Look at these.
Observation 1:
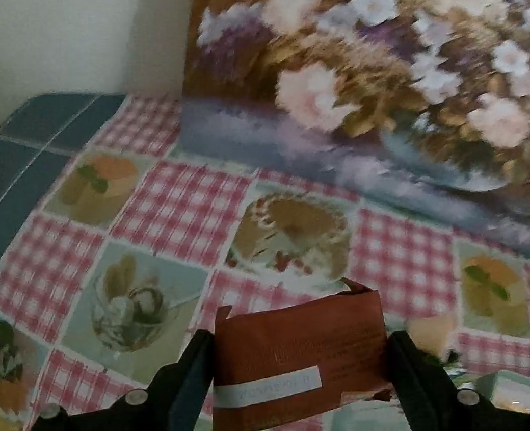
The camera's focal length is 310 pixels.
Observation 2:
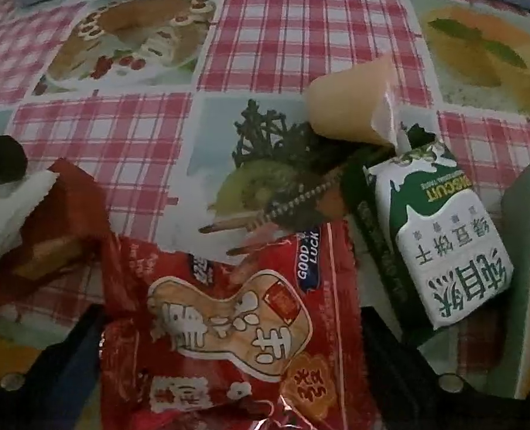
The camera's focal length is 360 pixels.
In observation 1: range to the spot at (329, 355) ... 4 inches
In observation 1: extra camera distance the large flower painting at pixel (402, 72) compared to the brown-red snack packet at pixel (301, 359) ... 7 inches
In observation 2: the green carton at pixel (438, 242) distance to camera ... 4 inches
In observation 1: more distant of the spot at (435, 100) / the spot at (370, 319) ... the spot at (435, 100)
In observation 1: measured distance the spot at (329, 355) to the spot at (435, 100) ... 11 inches
